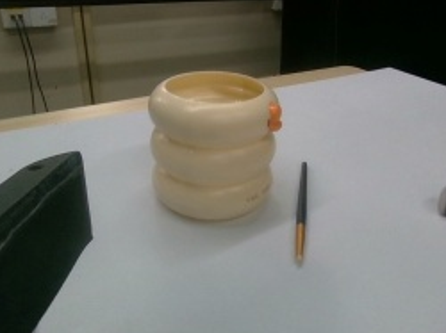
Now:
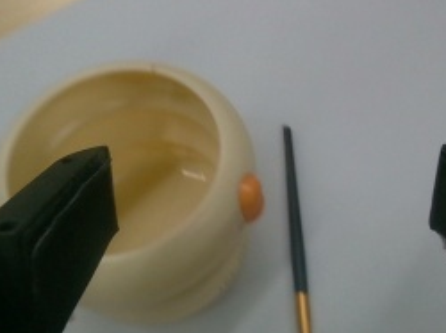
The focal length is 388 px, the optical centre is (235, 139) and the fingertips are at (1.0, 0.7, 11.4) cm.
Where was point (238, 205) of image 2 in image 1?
[265, 117]
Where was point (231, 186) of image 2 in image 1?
[262, 105]
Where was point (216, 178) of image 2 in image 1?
[254, 99]
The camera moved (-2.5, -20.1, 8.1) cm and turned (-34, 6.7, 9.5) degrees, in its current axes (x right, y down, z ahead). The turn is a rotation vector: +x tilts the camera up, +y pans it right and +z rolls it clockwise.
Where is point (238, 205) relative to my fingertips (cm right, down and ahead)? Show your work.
Same point in image 1: (265, 117)
Lens distortion: small
With the camera's turn undone = (265, 117) rotated by (34, -6.7, -9.5) degrees = (192, -157)
Shift in y = -157 - 205 = -362 px
Pixels from centre = -157 - 139 = -296 px
Depth = (focal length · move down - pixels from centre · move ahead) / shift = (388 · (-20.1) - (-296) · 8.1) / (-362) = (-7798.8 - (-2397.6)) / (-362) = -5401.2 / (-362) = 14.9 cm
Right of the camera = (x - centre x) · depth / focal length = (238 - 235) · 14.9 / 388 = 0.1 cm
Down from the camera = (y - centre y) · depth / focal length = (205 - 139) · 14.9 / 388 = 2.5 cm
Offset = (right, down, depth) - fingertips = (0.1, 2.5, 14.9) - (1.0, 0.7, 11.4) = (-0.9, 1.8, 3.5) cm
Between the fingers? no
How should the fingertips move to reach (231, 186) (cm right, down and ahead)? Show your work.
Same point in image 1: (262, 105)
Lens distortion: small
With the camera's turn undone = (262, 105) rotated by (34, -6.7, -9.5) degrees = (185, -176)
Shift in y = -176 - 186 = -362 px
Pixels from centre = -176 - 139 = -315 px
Depth = (focal length · move down - pixels from centre · move ahead) / shift = (388 · (-20.1) - (-315) · 8.1) / (-362) = (-7798.8 - (-2551.5)) / (-362) = -5247.3 / (-362) = 14.5 cm
Right of the camera = (x - centre x) · depth / focal length = (231 - 235) · 14.5 / 388 = -0.1 cm
Down from the camera = (y - centre y) · depth / focal length = (186 - 139) · 14.5 / 388 = 1.8 cm
Offset = (right, down, depth) - fingertips = (-0.1, 1.8, 14.5) - (1.0, 0.7, 11.4) = (-1.1, 1.1, 3.1) cm
Between the fingers? no
